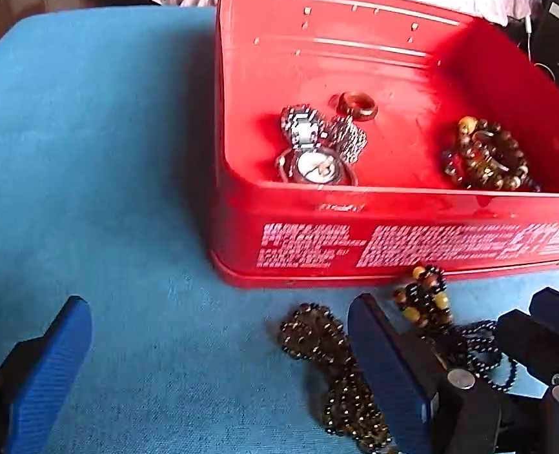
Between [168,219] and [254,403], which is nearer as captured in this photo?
[254,403]

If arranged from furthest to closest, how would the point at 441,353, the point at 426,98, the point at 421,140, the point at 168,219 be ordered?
the point at 426,98
the point at 421,140
the point at 168,219
the point at 441,353

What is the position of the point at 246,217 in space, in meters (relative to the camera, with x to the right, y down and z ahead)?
(-0.012, -0.003, 0.137)

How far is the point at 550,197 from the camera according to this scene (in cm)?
14.8

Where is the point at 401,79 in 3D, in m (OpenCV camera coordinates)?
(0.109, -0.123, 0.314)

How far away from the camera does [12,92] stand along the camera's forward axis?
0.235m

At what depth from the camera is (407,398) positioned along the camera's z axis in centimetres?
8.0

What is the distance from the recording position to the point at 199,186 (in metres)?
0.207

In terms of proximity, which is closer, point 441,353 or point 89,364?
point 89,364

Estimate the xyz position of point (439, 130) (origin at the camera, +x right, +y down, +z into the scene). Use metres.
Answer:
(0.123, -0.070, 0.277)

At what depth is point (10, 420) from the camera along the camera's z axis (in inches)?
2.31

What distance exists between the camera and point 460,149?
0.247 m

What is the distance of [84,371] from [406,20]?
34.3 centimetres

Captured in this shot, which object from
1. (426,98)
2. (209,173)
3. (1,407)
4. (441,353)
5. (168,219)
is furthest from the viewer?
(426,98)

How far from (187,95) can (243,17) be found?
0.088 meters

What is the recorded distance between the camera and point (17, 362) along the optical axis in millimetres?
73

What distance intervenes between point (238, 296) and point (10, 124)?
193mm

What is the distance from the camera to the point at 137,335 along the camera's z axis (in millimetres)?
152

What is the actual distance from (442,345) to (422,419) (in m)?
0.102

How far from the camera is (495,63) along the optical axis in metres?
0.288

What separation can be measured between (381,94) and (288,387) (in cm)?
23.3

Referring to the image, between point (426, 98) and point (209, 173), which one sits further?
point (426, 98)

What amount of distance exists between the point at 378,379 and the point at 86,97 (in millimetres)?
252
